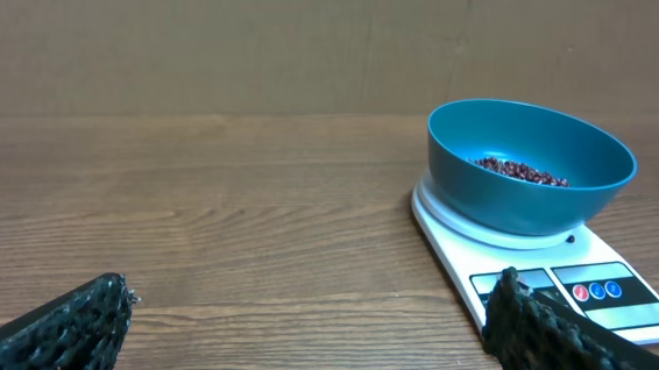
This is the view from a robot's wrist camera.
Operator: how far ahead of the gripper tips is the blue bowl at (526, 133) along its axis
A: 878 mm
B: 303 mm
C: 178 mm
D: 516 mm
Robot: B
Operator: How far are the gripper fingertips from the white scale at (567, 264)?
A: 306 mm
B: 185 mm
C: 831 mm
D: 504 mm
Robot: A
Operator: For alignment with the blue bowl, is a left correction of the hand required?
A: Yes
B: No
Robot: B
